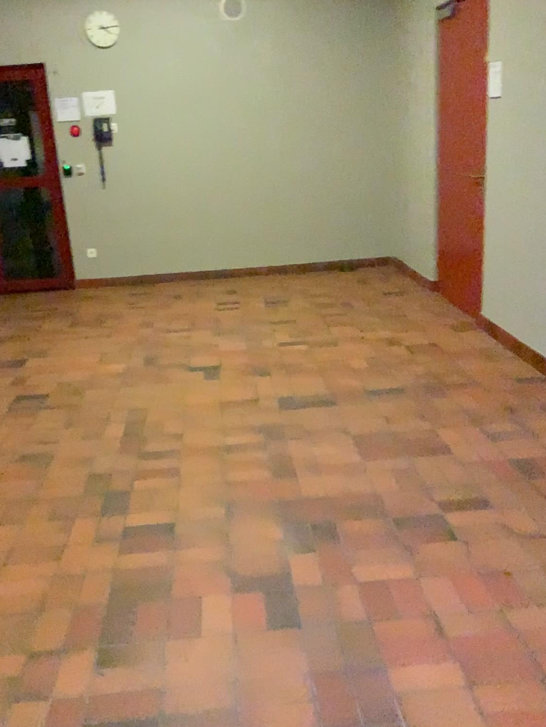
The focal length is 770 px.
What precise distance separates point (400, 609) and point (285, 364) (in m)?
2.53

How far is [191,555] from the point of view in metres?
2.72

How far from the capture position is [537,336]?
4385 mm

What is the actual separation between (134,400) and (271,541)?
1.73 metres

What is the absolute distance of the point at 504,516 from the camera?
287 cm

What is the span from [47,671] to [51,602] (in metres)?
0.34

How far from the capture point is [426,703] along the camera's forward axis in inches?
77.5

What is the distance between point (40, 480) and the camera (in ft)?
11.0

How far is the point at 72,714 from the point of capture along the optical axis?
199 centimetres

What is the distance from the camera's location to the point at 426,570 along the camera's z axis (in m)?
2.55

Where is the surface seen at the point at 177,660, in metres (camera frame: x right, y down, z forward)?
(-0.27, 0.85, 2.18)

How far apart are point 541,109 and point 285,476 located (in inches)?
96.7

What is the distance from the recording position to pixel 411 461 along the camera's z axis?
11.0 feet

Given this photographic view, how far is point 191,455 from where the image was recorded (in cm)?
354

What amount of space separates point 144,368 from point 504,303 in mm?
2289

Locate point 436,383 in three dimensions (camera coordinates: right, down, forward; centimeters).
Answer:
(91, 11, 431)

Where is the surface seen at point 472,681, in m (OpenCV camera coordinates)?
(0.53, 0.84, 2.04)

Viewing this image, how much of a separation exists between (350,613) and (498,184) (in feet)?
11.1
